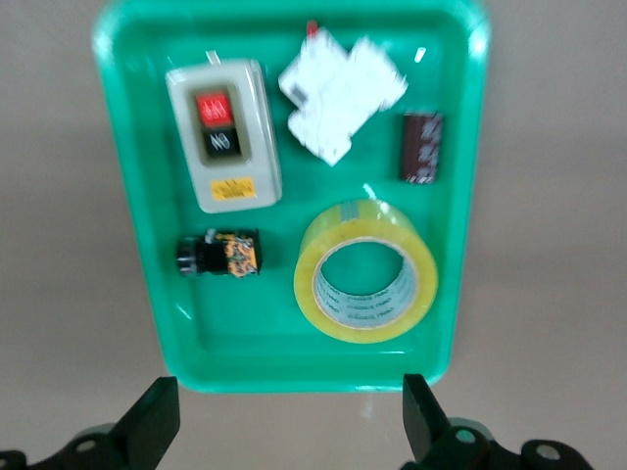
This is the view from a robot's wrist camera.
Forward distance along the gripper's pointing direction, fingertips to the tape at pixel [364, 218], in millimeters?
114 millimeters
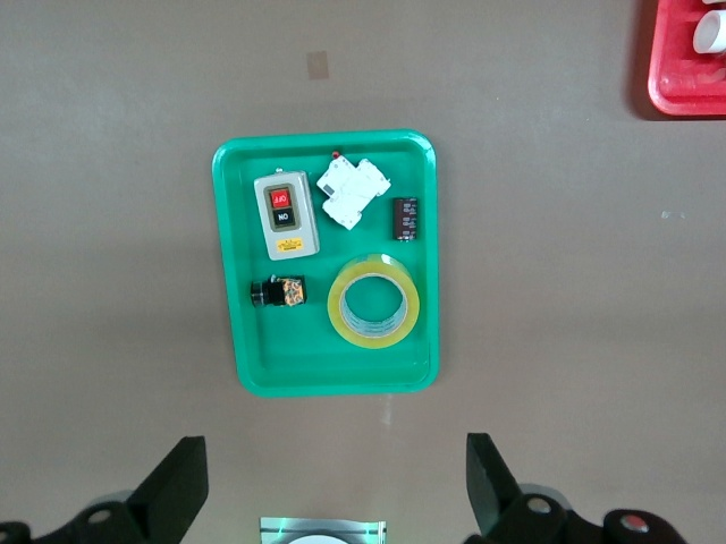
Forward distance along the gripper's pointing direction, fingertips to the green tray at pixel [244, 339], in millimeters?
398 millimeters
